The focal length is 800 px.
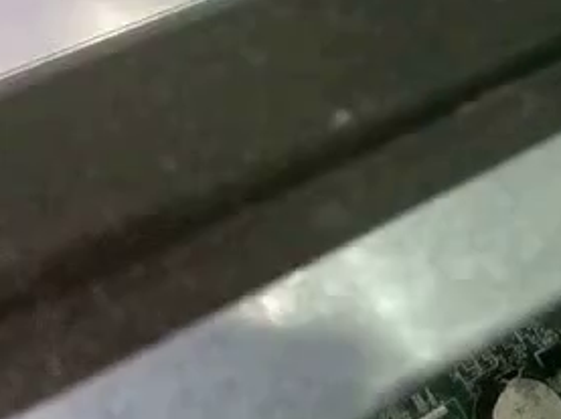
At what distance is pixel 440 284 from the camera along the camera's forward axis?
36 millimetres

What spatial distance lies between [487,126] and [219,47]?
0.01m

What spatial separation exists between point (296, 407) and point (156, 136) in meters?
0.01

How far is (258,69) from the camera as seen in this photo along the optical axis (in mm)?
36

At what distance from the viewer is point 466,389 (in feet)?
0.66

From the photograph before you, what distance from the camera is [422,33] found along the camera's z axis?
0.04 m

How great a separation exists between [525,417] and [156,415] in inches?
7.23

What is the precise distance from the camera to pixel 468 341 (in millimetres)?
36

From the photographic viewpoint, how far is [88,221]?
0.101 feet

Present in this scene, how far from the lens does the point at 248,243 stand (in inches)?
1.33

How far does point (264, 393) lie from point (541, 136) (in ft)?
0.06

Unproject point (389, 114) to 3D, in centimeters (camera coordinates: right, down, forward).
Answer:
(0.5, -0.4, 3.7)

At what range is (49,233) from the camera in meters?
0.03

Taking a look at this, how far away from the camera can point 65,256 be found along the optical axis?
30 millimetres

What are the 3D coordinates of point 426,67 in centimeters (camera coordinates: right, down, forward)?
(0.6, -0.6, 3.9)

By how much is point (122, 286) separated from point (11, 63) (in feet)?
0.69

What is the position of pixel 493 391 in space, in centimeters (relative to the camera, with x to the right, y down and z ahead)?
(5.1, 4.4, 20.0)
